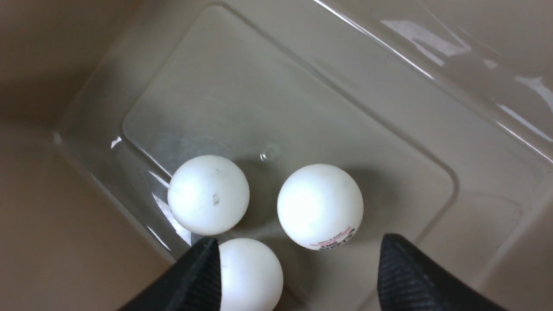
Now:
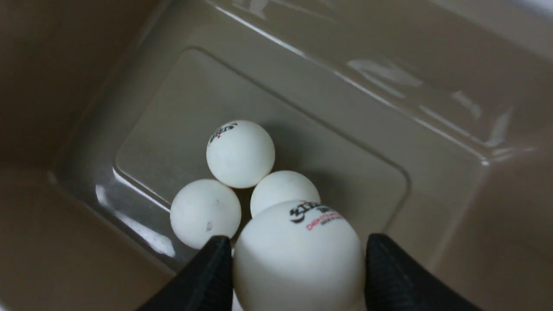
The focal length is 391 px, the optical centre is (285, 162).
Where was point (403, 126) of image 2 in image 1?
[459, 115]
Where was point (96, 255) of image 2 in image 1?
[84, 227]
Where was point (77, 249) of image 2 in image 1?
[64, 219]
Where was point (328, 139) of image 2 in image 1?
[362, 124]
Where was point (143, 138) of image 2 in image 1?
[154, 103]
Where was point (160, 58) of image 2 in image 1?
[181, 14]
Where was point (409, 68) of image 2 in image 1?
[475, 40]
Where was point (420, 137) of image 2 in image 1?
[479, 131]
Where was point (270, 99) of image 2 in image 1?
[298, 70]
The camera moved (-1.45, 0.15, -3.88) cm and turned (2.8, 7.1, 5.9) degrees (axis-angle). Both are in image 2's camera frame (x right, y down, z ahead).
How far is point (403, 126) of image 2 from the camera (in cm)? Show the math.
Match in image 1: (459, 115)
Lens distortion: small
Without the rotation = (459, 115) rotated by (-2.8, -7.1, -5.9) degrees = (399, 122)
Parallax in x = 399 - 403 = -4 px, too small to triangulate
Depth by eye: about 24.3 cm
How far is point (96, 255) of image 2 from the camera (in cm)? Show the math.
Match in image 1: (84, 227)
Lens distortion: small
Without the rotation = (84, 227) rotated by (-2.8, -7.1, -5.9) degrees = (25, 277)
Parallax in x = 25 - 96 = -71 px
Pixels from centre = 25 - 285 = -260 px
Depth = (focal length * move right - pixels from centre * move ahead) / parallax = (391 * (-1.45) - (-260) * (-3.88)) / (-71) = (-566.95 - 1008.8) / (-71) = -1575.75 / (-71) = 22.2 cm
